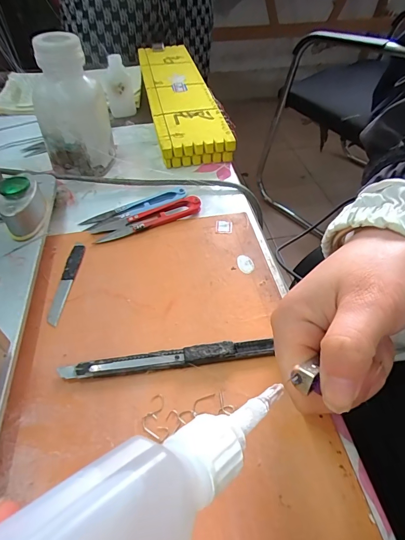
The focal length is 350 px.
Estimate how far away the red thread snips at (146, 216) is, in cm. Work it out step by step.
Edges: (93, 234), (200, 200)
Physical span across the line of sight ≈ 10.0 cm
Apparent span = √((200 - 93)² + (234 - 200)²) = 112 px
Depth = focal length · physical span / apparent span = 350 · 10.0 / 112 = 31.2 cm
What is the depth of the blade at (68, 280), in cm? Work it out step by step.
Edges: (80, 244), (49, 324)
Physical span across the line of sight ≈ 6.6 cm
Apparent span = √((80 - 49)² + (324 - 244)²) = 86 px
Depth = focal length · physical span / apparent span = 350 · 6.6 / 86 = 26.9 cm
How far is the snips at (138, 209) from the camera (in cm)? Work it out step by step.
Edges: (79, 226), (184, 190)
Physical span across the line of sight ≈ 10.4 cm
Apparent span = √((184 - 79)² + (226 - 190)²) = 111 px
Depth = focal length · physical span / apparent span = 350 · 10.4 / 111 = 32.8 cm
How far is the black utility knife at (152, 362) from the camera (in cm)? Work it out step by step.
Edges: (59, 375), (273, 345)
Physical span across the line of sight ≈ 13.6 cm
Apparent span = √((273 - 59)² + (375 - 345)²) = 216 px
Depth = focal length · physical span / apparent span = 350 · 13.6 / 216 = 22.0 cm
